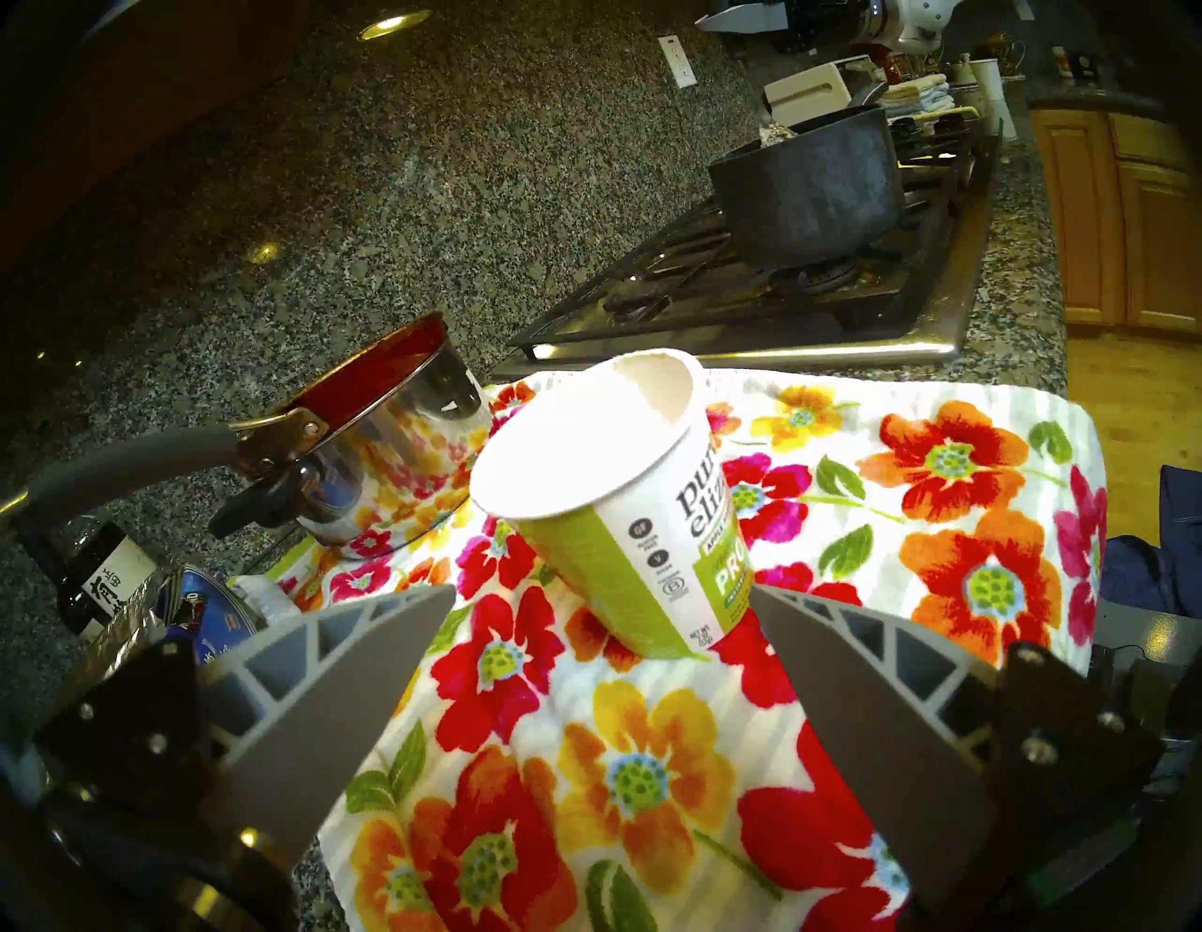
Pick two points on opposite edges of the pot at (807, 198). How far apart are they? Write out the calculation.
Real span ≈ 13.5 cm
Opposite edges: (726, 221), (897, 166)
Span in the image = √((897 − 726)² + (221 − 166)²) = 180 px
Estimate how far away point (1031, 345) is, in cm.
21.0
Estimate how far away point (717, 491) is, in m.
0.143
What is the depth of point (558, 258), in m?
0.710
